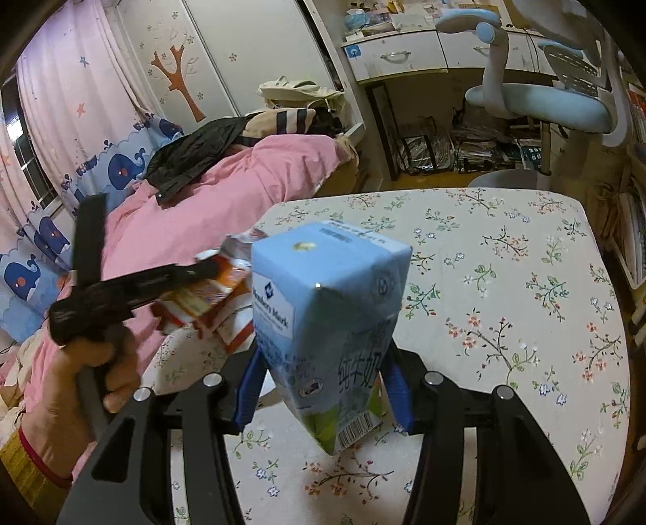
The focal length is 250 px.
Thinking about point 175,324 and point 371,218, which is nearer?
point 175,324

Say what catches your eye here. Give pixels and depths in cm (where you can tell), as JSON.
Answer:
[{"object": "light blue milk carton", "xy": [327, 315], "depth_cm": 6.9}, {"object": "wrapper", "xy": [210, 299]}, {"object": "blue-grey chair", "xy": [541, 101]}, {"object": "black garment", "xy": [194, 158], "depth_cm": 71.4}, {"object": "table", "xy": [505, 283], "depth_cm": 17.9}]

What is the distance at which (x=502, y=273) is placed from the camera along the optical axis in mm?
186

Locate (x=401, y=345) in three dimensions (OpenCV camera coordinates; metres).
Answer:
(0.062, 0.058, 0.184)

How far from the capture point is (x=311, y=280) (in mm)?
65

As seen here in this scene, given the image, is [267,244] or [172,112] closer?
[267,244]

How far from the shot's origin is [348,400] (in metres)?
0.10

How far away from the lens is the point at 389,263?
74 mm

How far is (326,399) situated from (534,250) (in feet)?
0.80

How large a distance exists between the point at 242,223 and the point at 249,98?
1.04 metres

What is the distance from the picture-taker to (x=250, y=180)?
51.9cm

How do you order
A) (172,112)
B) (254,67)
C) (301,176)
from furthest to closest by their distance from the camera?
(172,112) → (254,67) → (301,176)

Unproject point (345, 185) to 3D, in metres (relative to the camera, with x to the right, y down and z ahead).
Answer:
(0.068, -0.262, 0.721)

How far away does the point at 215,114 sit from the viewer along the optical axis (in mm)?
1149

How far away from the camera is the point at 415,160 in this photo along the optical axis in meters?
1.21

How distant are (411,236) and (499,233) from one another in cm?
10.5

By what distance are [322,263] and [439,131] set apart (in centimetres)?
148.9

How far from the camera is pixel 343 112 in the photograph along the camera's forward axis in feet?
2.92
